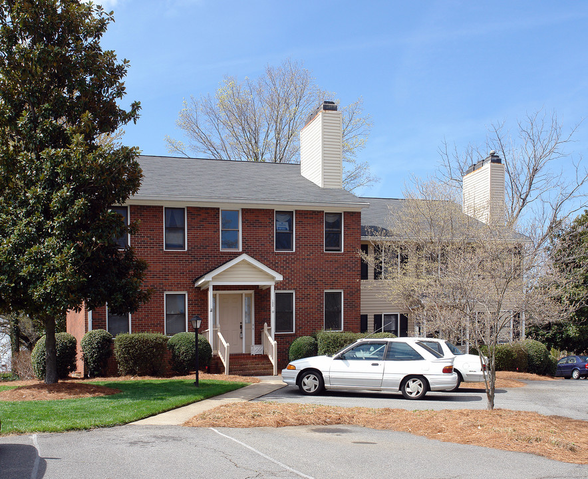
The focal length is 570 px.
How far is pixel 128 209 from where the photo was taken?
19.7 metres

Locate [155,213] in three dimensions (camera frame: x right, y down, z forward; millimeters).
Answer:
(-4888, -926, 19922)

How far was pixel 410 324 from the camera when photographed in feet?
82.0

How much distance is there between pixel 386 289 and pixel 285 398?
32.9 feet

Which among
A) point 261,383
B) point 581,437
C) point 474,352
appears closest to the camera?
point 581,437

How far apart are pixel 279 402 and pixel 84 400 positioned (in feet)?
14.1

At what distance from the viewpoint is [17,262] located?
41.2ft

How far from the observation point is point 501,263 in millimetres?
10828

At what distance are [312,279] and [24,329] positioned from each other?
53.6ft

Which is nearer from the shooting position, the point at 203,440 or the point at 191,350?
the point at 203,440

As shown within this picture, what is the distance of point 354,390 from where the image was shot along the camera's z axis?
14.2m

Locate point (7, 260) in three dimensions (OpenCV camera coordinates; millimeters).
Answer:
(-6353, 465, 12539)

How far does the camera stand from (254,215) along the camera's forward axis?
21219mm

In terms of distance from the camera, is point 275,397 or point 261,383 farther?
point 261,383

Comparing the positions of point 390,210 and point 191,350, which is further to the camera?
point 390,210

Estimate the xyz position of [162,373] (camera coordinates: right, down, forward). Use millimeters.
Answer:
(-4202, 4287, 18078)

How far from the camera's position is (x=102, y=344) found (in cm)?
1817

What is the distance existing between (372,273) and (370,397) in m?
10.8

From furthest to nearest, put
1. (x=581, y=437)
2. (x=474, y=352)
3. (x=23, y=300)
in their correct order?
(x=474, y=352) → (x=23, y=300) → (x=581, y=437)

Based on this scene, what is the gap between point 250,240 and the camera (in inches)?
831

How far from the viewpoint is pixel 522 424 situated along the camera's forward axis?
9.30 meters

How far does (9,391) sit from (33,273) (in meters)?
3.41

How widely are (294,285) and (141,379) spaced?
6.85 metres
